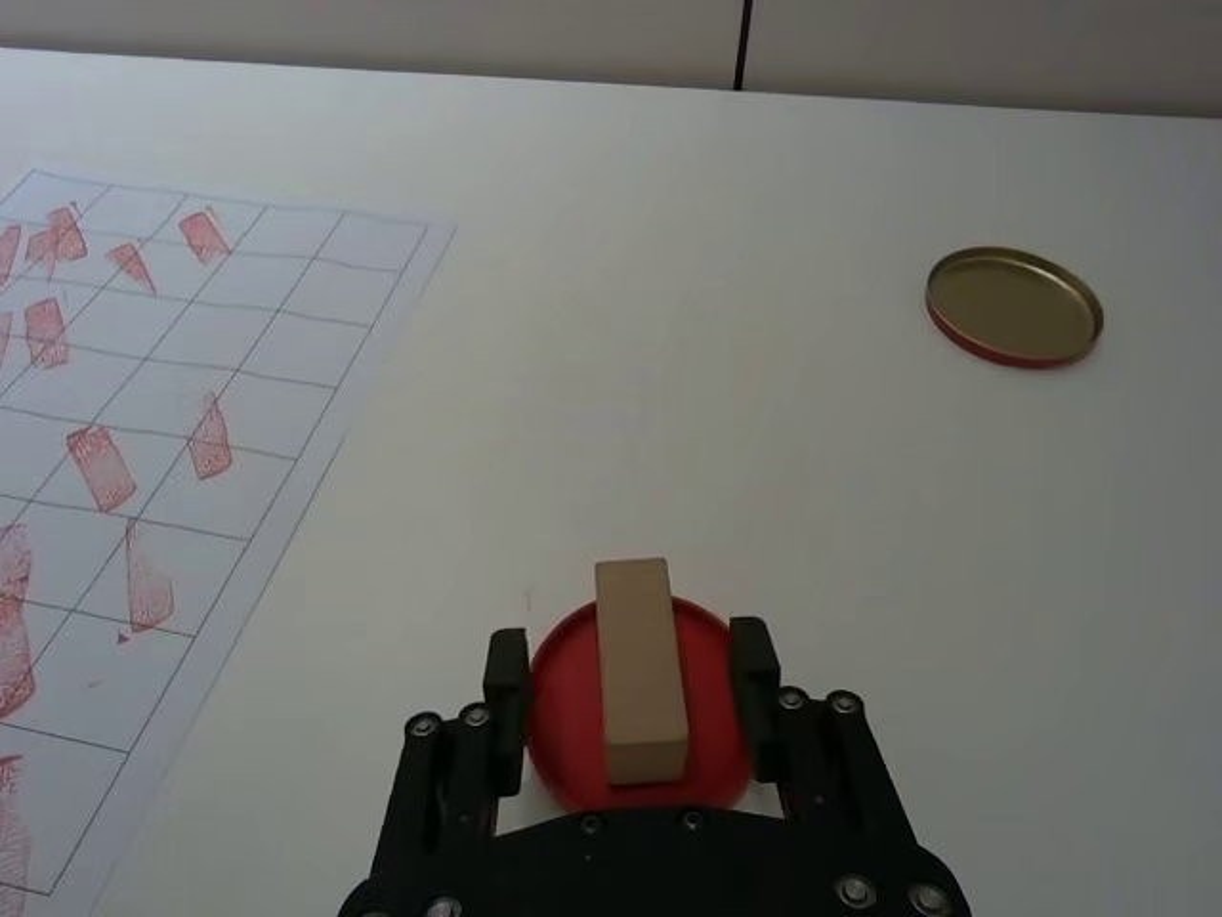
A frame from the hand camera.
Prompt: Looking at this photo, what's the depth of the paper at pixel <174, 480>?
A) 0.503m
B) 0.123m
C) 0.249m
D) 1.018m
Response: C) 0.249m

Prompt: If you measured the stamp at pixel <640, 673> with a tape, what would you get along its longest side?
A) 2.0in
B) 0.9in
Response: A) 2.0in

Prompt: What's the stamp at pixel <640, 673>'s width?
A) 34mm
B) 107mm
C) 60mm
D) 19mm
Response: D) 19mm

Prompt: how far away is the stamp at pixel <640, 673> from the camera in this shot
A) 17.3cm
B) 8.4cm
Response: A) 17.3cm

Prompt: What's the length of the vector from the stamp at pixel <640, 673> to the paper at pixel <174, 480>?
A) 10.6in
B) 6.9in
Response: B) 6.9in

